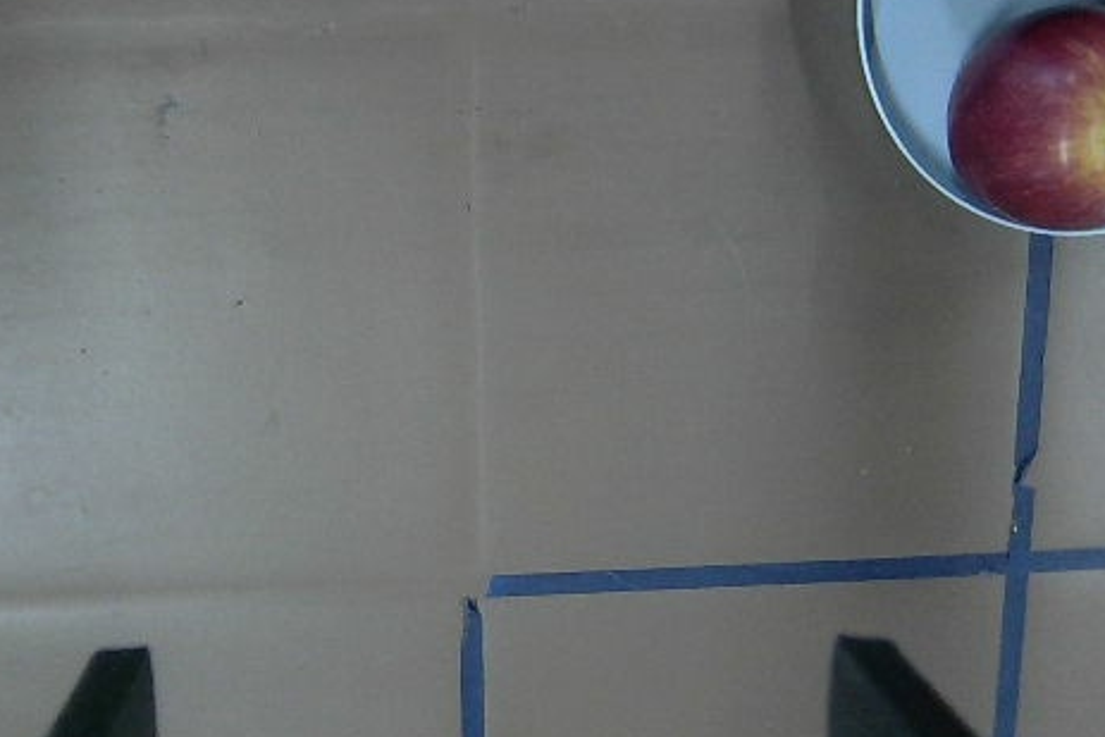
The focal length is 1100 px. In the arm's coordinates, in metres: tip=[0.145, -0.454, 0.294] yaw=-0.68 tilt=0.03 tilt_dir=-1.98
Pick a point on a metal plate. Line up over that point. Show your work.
Metal plate: pixel (900, 32)
Spot straight below the gripper: (430, 326)
Gap right in the image ~ 0.185 m
Gap up in the image ~ 0.115 m
Image right, in the arm's axes = (cos(yaw), sin(yaw)) = (cos(-0.68), sin(-0.68)) = (0.778, -0.629)
Image up, in the arm's axes = (-sin(yaw), cos(yaw)) = (0.629, 0.778)
Move = gap right * image right + gap up * image up = 0.185 * (0.778, -0.629) + 0.115 * (0.629, 0.778) = (0.216, -0.027) m
New position = tip + move = (0.145, -0.454) + (0.216, -0.027) = (0.361, -0.481) m
Distance to move = sqrt(0.216**2 + (-0.027)**2) = 0.218 m
Lined up to begin with (within 0.02 m)? 0.218 >= 0.02, so no
